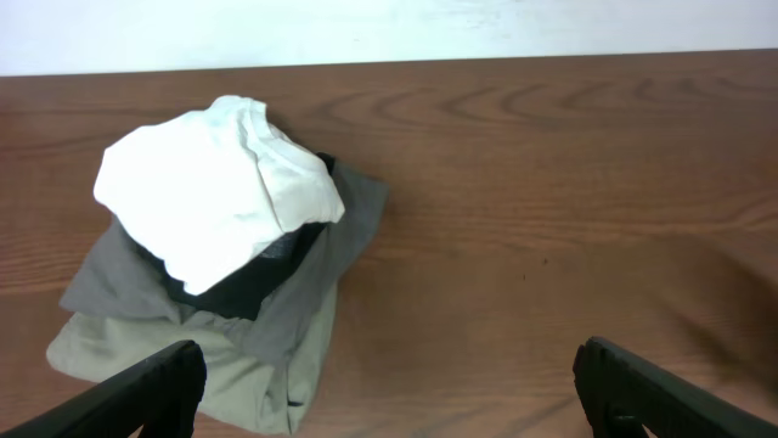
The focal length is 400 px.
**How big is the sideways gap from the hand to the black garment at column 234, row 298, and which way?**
left by 6.1 inches

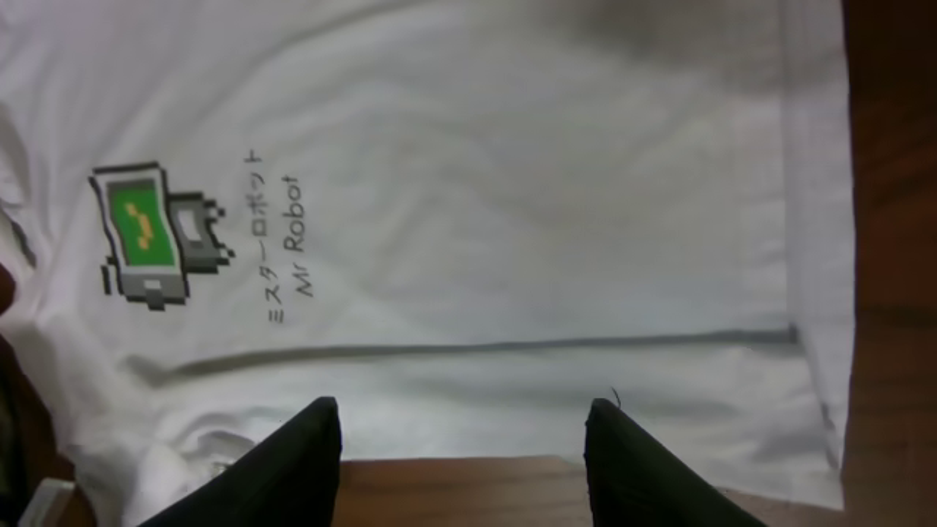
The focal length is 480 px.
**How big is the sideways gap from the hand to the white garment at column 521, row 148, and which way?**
right by 1.1 inches

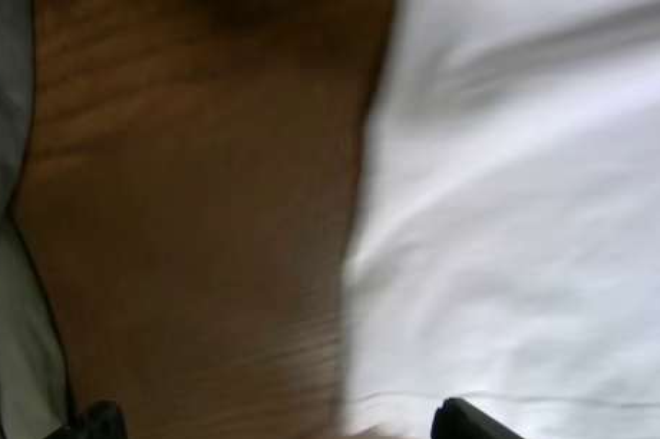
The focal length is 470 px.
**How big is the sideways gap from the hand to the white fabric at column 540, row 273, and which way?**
right by 5.0 inches

